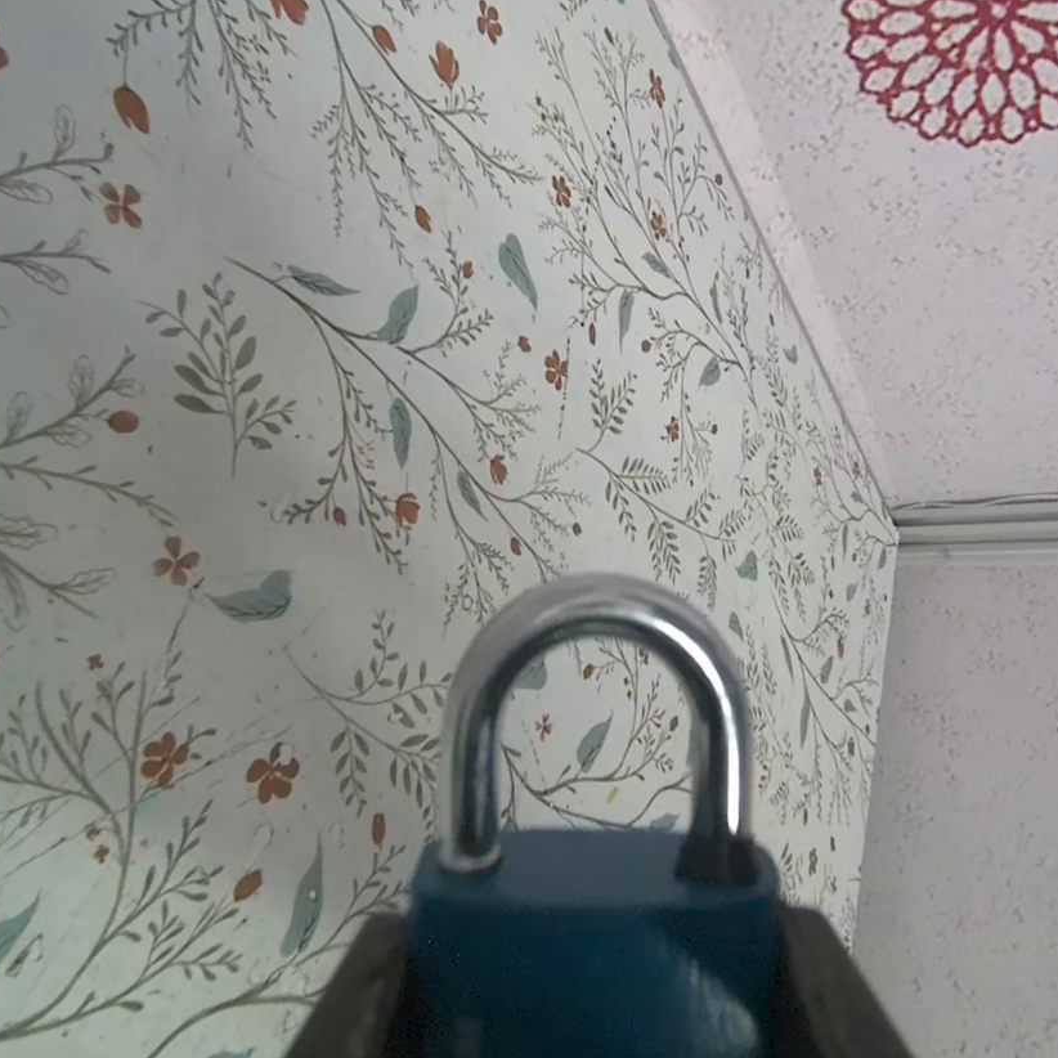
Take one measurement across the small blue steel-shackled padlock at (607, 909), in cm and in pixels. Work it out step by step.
Physical size ≈ 3.6 cm
Edge pixels: (415, 909), (776, 909)
Size in the image = 776 - 415 = 361 px
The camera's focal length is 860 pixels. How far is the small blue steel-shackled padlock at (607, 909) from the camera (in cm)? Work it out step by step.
Depth = focal length * physical size / size in the image = 860 * 3.6 / 361 = 8.6 cm
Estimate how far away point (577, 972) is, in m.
0.085
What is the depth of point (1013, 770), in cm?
71.4
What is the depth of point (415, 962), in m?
0.086
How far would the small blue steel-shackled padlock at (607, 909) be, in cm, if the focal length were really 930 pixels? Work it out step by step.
Depth = focal length * physical size / size in the image = 930 * 3.6 / 361 = 9.3 cm
